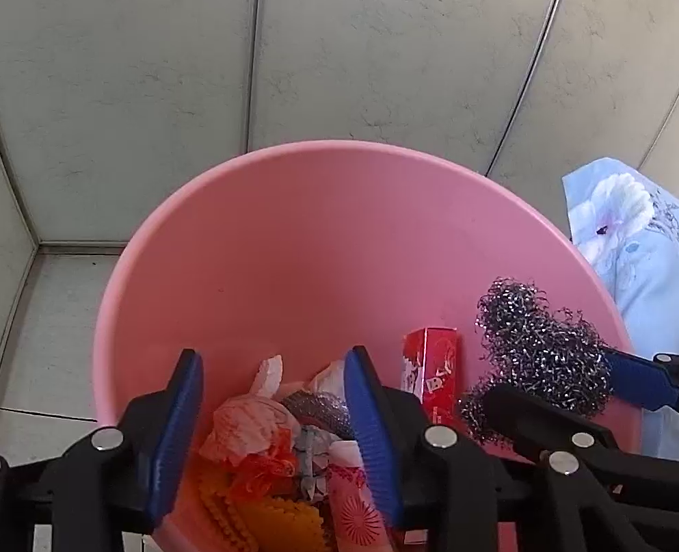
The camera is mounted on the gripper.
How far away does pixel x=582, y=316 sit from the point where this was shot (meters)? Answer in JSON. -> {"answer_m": 0.188}
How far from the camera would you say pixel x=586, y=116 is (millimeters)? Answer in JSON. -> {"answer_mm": 601}
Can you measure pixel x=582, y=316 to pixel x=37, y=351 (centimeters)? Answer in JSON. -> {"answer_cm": 71.0}
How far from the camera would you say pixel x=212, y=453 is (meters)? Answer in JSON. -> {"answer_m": 0.226}
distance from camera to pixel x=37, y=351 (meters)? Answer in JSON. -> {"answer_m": 0.546}
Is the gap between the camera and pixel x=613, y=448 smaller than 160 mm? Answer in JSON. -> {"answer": true}
